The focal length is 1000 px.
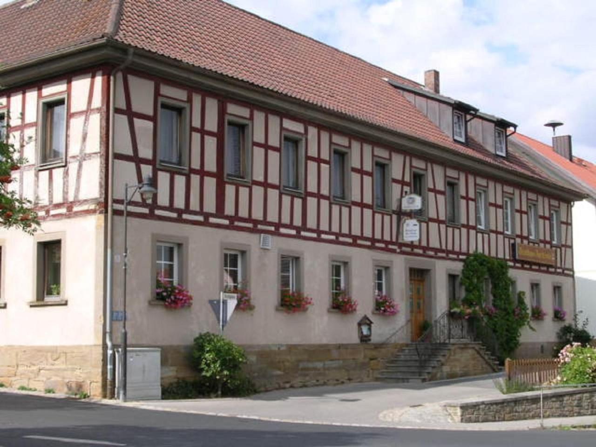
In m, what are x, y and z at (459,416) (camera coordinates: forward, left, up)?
(17.25, -2.80, -3.33)

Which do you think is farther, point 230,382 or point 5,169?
point 230,382

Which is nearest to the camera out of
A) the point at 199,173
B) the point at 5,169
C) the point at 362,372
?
the point at 5,169

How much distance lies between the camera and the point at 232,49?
2509cm

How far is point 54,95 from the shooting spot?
20922 mm

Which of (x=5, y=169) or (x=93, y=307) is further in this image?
(x=93, y=307)

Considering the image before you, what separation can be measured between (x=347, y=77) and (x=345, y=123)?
192 inches

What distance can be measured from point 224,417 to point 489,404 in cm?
481

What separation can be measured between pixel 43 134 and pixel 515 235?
1877 centimetres

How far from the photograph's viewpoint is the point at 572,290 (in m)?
38.5

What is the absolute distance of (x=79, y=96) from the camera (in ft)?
67.4

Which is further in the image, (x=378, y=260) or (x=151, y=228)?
(x=378, y=260)

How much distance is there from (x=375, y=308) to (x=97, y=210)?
977 centimetres

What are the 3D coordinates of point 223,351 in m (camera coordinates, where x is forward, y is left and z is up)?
(20.70, 1.55, -2.66)

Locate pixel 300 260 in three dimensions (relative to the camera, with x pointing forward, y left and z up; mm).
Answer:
(24422, -51, -907)

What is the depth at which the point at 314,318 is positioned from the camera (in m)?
24.6

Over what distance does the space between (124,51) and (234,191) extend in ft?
14.3

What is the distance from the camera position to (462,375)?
27781mm

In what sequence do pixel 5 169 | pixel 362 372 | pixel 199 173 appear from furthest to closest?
pixel 362 372
pixel 199 173
pixel 5 169

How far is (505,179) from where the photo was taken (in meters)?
34.1

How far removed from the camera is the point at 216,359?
20500 millimetres

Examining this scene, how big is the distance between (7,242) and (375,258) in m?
10.1

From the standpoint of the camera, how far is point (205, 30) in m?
24.9
